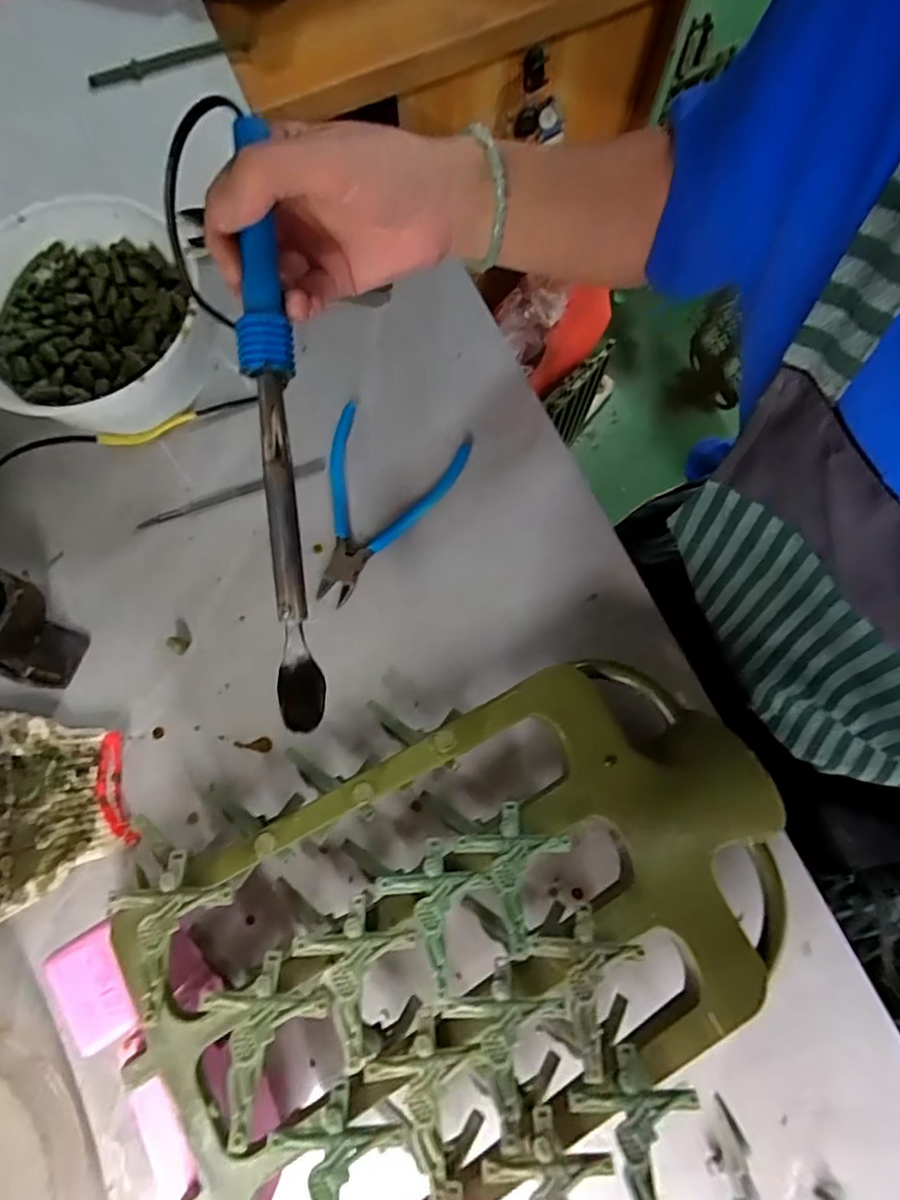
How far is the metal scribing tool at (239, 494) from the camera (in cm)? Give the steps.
Opposite edges: (139, 524), (324, 463)
Real span across the view ≈ 14.5 cm
Span in the image = √((324 − 139)² + (524 − 463)²) = 195 px
Focal length ≈ 570 px
Distance = focal length × real span ÷ span in the image = 570 × 14.5 ÷ 195 = 42.4 cm
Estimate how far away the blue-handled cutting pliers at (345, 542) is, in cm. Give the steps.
Opposite edges: (470, 437), (318, 600)
Real span across the view ≈ 16.2 cm
Span in the image = √((470 − 318)² + (600 − 437)²) = 223 px
Distance = focal length × real span ÷ span in the image = 570 × 16.2 ÷ 223 = 41.4 cm
